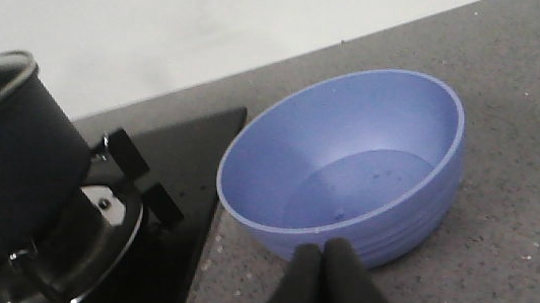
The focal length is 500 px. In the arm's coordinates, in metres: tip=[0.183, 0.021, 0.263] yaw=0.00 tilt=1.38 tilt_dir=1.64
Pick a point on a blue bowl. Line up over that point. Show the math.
Blue bowl: at (352, 159)
Where the gripper would land: below the image
Error right in the image ~ -0.019 m
Error up in the image ~ 0.219 m
Image right, in the arm's axes = (cos(yaw), sin(yaw)) = (cos(0.00), sin(0.00)) = (1.000, 0.000)
Image up, in the arm's axes = (-sin(yaw), cos(yaw)) = (0.000, 1.000)
Move = error right * image right + error up * image up = -0.019 * (1.000, 0.000) + 0.219 * (0.000, 1.000) = (-0.019, 0.219) m
Target = tip + move = (0.183, 0.021) + (-0.019, 0.219) = (0.164, 0.240) m
Length of the move = sqrt((-0.019)**2 + 0.219**2) = 0.220 m
Lined up before moving (within 0.02 m)? 0.220 >= 0.02, so no
